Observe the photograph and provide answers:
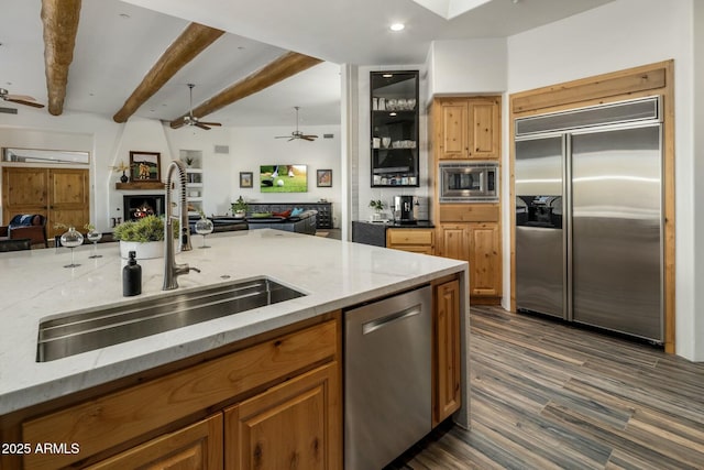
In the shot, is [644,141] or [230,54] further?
[230,54]

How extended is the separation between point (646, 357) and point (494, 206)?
72.3 inches

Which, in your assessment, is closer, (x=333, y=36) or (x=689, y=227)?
(x=689, y=227)

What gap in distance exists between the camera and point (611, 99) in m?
3.05

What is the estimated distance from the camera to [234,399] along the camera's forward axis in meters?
1.02

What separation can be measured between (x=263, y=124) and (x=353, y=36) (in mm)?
7349

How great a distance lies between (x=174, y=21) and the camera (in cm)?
403

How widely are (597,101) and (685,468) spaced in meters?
2.73

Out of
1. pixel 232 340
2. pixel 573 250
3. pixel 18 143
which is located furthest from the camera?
pixel 18 143

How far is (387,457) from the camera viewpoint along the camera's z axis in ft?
4.91

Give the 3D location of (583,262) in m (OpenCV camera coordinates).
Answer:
(2.07, 0.25, 3.24)

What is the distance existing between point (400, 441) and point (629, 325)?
252 cm

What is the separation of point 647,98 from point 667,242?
1.14 meters

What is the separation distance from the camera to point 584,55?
10.6ft

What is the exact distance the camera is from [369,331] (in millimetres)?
1389

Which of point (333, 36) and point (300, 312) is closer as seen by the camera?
point (300, 312)

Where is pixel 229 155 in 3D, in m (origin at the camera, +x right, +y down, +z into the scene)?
(-3.61, -2.33, 10.66)

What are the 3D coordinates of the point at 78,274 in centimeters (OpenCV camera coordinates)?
(-123, 18, 164)

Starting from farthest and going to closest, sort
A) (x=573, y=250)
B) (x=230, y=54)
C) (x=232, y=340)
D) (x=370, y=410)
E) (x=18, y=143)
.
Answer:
(x=18, y=143), (x=230, y=54), (x=573, y=250), (x=370, y=410), (x=232, y=340)

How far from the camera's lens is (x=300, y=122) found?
401 inches

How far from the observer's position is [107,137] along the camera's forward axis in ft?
29.0

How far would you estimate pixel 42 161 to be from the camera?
8250 mm

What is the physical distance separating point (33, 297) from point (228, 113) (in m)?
8.56
